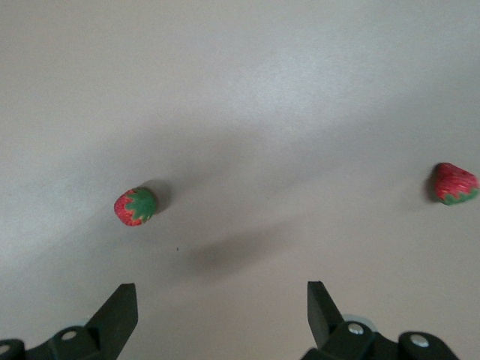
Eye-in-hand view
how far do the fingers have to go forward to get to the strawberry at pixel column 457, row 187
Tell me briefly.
0.083 m in the pointing direction.
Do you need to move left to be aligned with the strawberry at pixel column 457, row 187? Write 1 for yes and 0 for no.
0
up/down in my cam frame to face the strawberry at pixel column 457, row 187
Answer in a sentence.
Camera frame says up.
